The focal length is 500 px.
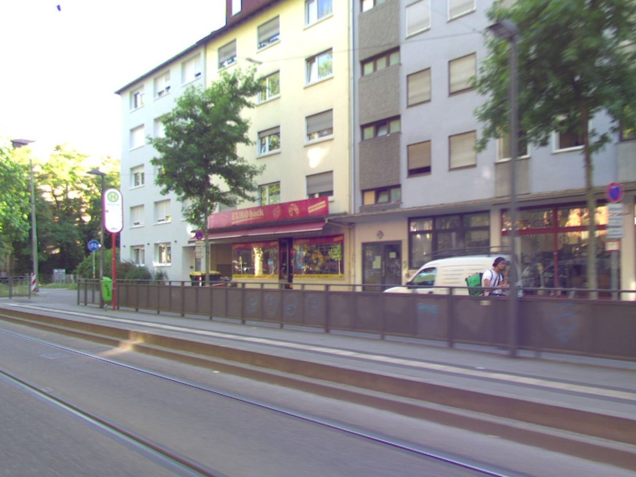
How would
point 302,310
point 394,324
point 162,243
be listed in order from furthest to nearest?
point 162,243 > point 302,310 > point 394,324

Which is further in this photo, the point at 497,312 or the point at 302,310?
the point at 302,310

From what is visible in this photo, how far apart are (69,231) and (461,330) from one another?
55.7m

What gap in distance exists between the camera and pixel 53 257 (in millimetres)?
60530

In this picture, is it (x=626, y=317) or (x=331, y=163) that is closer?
(x=626, y=317)

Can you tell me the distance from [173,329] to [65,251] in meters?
57.0

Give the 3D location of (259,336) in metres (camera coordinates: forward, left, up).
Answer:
(9.32, 1.06, -1.76)

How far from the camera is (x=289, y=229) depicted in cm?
2363

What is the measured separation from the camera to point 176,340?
349 inches

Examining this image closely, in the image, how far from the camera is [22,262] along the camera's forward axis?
190ft

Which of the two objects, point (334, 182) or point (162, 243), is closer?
point (334, 182)

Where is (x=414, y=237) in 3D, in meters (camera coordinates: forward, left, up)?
(19.77, -3.90, 0.06)

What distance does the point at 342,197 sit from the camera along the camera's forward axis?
74.2ft

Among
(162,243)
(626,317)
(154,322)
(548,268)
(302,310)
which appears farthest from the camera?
(162,243)

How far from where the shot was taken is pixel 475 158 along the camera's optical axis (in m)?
17.7

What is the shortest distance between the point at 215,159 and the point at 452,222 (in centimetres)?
1185

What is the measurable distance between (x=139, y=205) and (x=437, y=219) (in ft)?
83.7

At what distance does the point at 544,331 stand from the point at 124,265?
33876 mm

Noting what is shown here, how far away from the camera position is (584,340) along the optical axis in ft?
20.0

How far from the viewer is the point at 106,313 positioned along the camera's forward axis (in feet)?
50.5

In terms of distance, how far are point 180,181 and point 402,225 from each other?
953 cm

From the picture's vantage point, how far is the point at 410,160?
785 inches

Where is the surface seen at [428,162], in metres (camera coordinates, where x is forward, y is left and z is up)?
(19.20, -4.30, 2.88)
